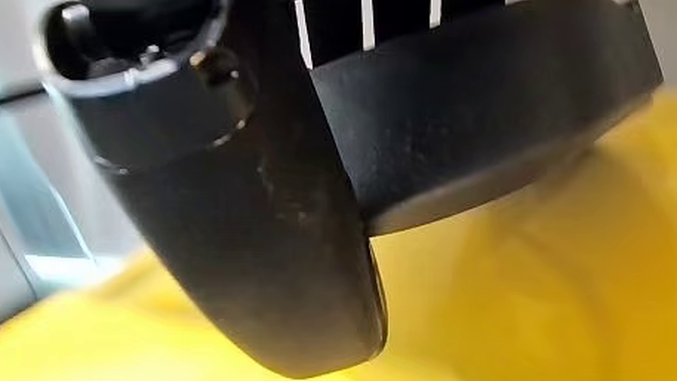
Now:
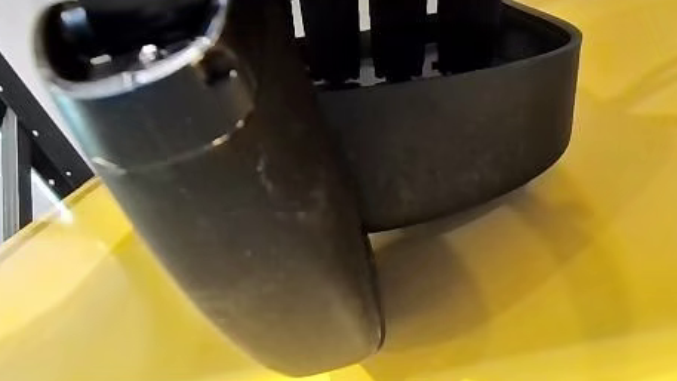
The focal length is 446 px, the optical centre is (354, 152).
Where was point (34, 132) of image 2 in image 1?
hidden
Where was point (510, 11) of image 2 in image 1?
on the gripper
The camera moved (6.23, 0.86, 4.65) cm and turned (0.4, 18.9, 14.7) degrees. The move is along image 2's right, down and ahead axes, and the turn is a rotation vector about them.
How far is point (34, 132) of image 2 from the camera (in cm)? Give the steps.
Match in image 1: hidden, so can't triangulate
Estimated depth ≈ 56.8 cm
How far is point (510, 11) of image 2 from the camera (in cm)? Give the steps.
Match in image 1: it moves with the camera, so can't triangulate
Estimated depth ≈ 11.6 cm
